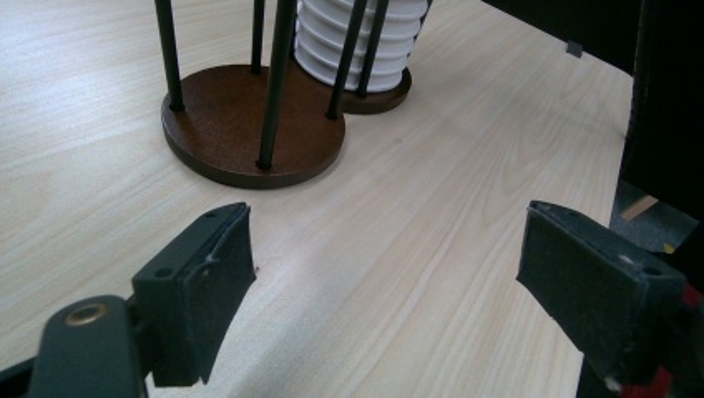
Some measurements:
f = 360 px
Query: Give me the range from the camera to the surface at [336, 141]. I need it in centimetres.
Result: 22.0 centimetres
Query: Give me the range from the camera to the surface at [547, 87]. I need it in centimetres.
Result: 38.4 centimetres
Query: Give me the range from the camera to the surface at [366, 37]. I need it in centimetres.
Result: 22.6 centimetres
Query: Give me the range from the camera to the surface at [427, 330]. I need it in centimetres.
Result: 16.6 centimetres
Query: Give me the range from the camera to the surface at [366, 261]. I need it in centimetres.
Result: 18.2 centimetres
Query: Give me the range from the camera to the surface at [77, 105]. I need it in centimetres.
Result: 20.4 centimetres
